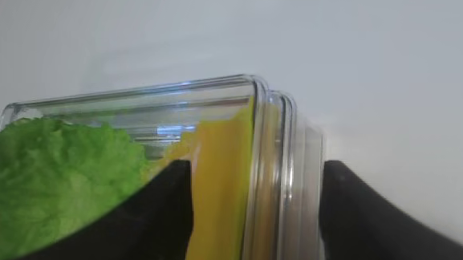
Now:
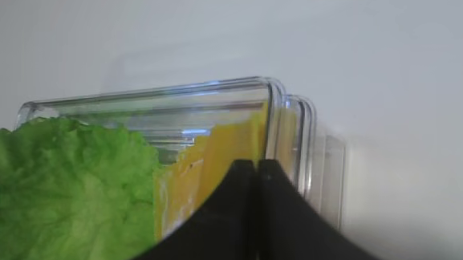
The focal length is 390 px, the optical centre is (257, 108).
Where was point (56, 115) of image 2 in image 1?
[40, 116]
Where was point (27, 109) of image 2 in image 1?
[11, 110]
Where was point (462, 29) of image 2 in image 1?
[425, 27]
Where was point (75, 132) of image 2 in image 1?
[59, 131]
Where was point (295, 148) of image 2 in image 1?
[278, 140]
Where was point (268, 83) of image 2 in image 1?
[253, 80]
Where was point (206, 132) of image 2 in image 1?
[192, 128]
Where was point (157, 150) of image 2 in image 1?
[143, 147]
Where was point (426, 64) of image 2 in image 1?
[394, 59]
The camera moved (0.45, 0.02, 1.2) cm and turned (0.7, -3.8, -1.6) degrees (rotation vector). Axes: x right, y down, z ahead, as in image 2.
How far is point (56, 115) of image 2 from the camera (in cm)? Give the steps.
Same point in image 1: (40, 116)
Lens distortion: small
Corrected for the turn = (40, 116) rotated by (-0.7, 3.8, 1.6) degrees = (72, 115)
Parallax in x = 72 - 56 = 16 px
Pixels from centre = 72 - 257 = -185 px
Depth = (focal length * move right - pixels from centre * move ahead) / parallax = (390 * 0.45 - (-185) * 1.2) / 16 = (175.5 - (-222)) / 16 = 397.5 / 16 = 24.8 cm
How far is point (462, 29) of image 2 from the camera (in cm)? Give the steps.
Same point in image 1: (425, 27)
Lens distortion: small
Corrected for the turn = (425, 27) rotated by (-0.7, 3.8, 1.6) degrees = (458, 35)
Parallax in y = 35 - 29 = 6 px, too small to triangulate
Depth by eye ≈ 17.7 cm
